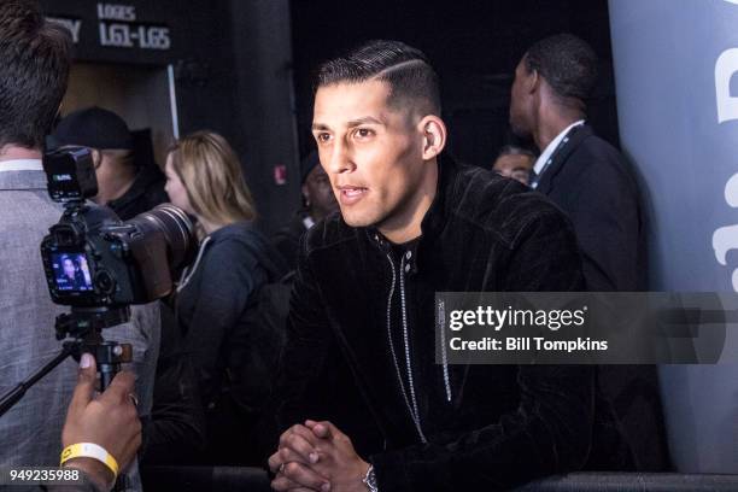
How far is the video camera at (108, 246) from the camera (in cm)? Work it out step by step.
Edges: (82, 146), (82, 308)
Actual size: about 19.6 cm
Size in pixels = 308 - 146 = 162 px
Focal length: about 1140 px
Distance from the camera = focal length * actual size / size in pixels = 1140 * 19.6 / 162 = 137.9 cm
